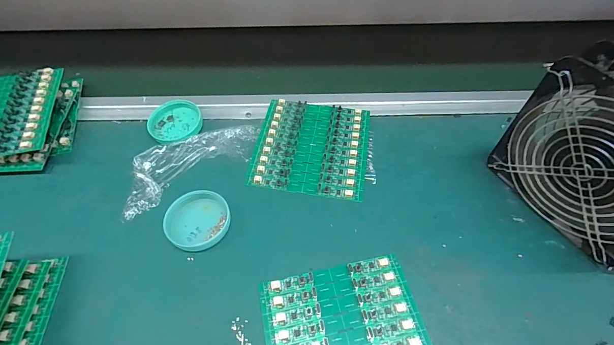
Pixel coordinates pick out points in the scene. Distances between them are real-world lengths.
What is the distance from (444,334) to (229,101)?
0.367 meters

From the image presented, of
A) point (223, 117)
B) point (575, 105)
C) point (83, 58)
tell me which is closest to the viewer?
point (575, 105)

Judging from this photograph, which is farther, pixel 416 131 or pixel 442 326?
pixel 416 131

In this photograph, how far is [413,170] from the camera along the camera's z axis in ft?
1.239

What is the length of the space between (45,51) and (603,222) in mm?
783

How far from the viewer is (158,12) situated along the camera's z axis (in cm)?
52.8

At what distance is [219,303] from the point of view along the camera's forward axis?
0.286m

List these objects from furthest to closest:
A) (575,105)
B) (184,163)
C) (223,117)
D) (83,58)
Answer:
(83,58)
(223,117)
(184,163)
(575,105)

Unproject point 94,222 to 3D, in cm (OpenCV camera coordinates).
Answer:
(-22.6, 5.4, 33.8)

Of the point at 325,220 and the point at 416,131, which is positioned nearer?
the point at 325,220

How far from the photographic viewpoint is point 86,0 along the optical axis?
51.6cm

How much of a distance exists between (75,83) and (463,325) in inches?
22.07

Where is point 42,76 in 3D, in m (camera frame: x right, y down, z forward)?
(-0.347, -0.127, 0.418)

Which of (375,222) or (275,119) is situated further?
(275,119)

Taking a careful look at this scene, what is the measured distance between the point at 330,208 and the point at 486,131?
8.99 inches

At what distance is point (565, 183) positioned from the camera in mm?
297

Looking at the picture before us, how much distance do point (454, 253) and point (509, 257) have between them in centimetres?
5.2

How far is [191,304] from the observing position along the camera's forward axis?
0.939 feet

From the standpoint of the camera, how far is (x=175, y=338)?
26.9cm

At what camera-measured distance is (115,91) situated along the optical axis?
0.477m

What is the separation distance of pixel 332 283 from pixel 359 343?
2.12 inches

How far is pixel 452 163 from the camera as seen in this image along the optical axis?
38.1 centimetres

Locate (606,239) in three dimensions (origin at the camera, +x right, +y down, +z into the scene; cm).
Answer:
(26.7, 6.0, 28.3)
